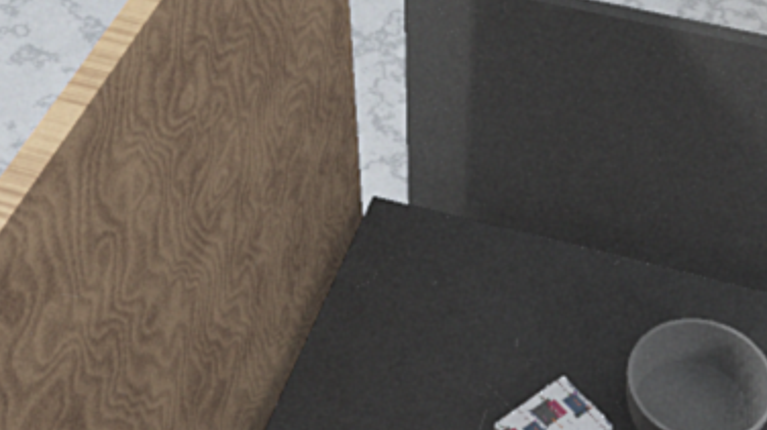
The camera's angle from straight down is 40°.
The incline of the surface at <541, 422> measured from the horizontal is 0°.
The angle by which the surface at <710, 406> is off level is 0°.
